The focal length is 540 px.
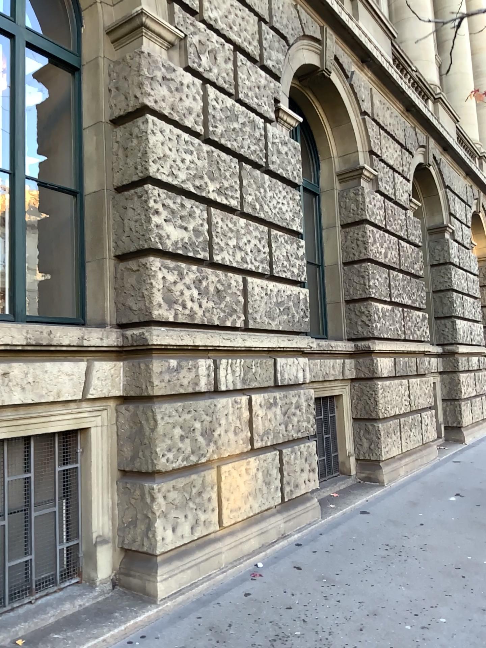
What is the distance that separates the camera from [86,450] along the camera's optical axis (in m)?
3.59

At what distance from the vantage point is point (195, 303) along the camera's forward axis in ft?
13.4

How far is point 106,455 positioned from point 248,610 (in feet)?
4.44

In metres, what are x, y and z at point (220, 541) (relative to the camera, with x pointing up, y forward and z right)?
(-1.68, 4.02, -0.16)

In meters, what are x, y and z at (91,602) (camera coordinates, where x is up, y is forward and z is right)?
(-1.79, 3.37, -0.94)

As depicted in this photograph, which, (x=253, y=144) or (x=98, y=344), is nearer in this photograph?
(x=98, y=344)

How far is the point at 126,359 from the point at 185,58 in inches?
94.9

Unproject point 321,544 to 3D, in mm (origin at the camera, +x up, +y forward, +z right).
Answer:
(-1897, 4484, 664)

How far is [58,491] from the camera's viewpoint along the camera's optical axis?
3.51m

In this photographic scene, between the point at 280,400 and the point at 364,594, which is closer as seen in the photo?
the point at 364,594

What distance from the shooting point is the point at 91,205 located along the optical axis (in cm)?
398

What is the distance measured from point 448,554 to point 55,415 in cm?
319

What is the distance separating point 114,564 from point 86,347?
1.50m

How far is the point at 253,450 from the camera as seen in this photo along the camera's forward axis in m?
4.49

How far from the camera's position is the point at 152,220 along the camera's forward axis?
150 inches

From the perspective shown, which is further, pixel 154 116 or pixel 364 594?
pixel 154 116

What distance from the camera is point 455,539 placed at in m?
4.55

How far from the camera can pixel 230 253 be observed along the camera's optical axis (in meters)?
4.48

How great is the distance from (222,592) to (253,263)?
2.59 m

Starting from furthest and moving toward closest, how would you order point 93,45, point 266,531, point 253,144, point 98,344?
point 253,144
point 266,531
point 93,45
point 98,344

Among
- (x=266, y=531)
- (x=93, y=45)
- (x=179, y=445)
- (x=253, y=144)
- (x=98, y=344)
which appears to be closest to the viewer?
(x=98, y=344)

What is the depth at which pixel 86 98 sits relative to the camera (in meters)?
4.08

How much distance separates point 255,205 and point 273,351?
1337mm
